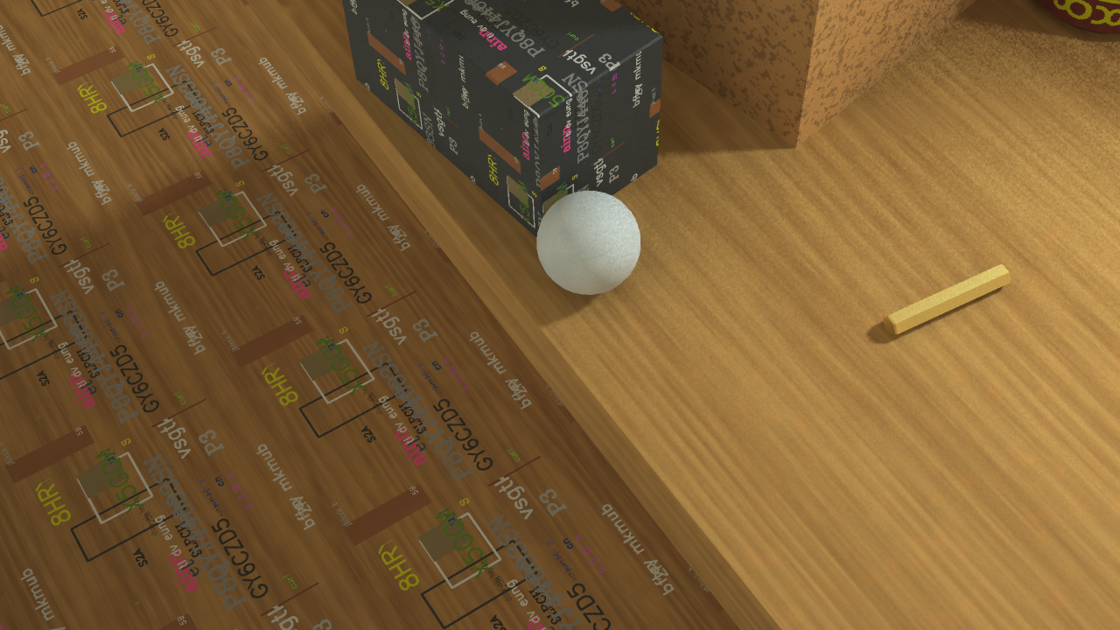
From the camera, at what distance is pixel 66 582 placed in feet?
4.48

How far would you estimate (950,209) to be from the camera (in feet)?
2.00

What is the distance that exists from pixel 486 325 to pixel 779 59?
3.099 ft

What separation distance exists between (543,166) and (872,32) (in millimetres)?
156

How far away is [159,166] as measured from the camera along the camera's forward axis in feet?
5.46

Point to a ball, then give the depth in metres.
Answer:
(588, 242), 0.556 metres

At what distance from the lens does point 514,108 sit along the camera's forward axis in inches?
21.77

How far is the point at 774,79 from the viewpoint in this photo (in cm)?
61.2

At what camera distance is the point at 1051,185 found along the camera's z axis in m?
0.61

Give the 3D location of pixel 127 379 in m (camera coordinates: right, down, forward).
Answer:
(-0.430, 0.064, 1.496)

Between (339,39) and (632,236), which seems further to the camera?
(339,39)

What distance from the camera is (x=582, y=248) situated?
0.56 metres

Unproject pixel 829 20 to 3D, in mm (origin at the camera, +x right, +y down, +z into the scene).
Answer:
(104, -113, 580)

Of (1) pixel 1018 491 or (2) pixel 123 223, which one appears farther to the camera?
(2) pixel 123 223

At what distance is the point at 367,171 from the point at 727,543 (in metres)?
1.19

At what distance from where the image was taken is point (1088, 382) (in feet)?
1.83

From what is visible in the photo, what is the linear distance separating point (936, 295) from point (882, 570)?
0.12m

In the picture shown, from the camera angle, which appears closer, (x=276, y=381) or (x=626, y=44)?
(x=626, y=44)
